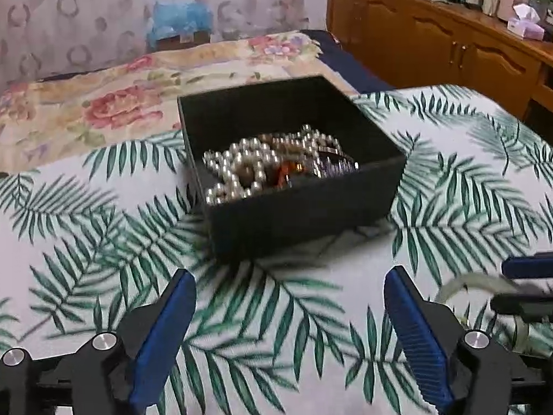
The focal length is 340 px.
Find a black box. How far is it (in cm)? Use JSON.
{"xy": [268, 220], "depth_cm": 19.2}
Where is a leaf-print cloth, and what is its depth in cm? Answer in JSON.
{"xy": [290, 414], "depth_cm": 14.1}
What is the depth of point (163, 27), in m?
1.615
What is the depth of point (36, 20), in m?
1.333
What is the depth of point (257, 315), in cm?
18.4
